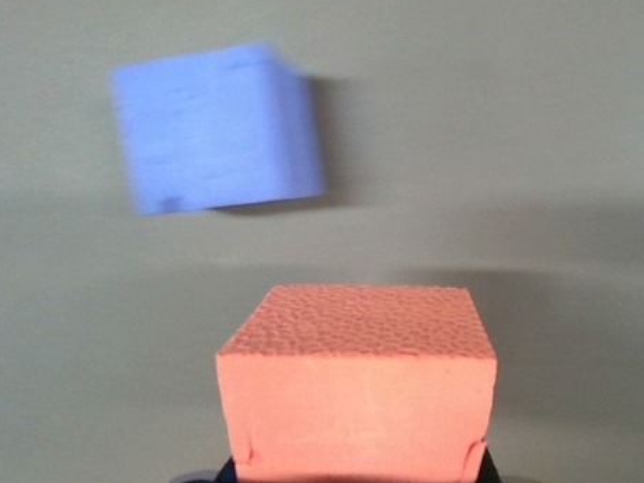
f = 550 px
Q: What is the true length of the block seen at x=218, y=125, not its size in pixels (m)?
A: 0.08
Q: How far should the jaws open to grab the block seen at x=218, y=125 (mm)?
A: 59
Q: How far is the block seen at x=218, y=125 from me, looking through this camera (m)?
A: 0.21
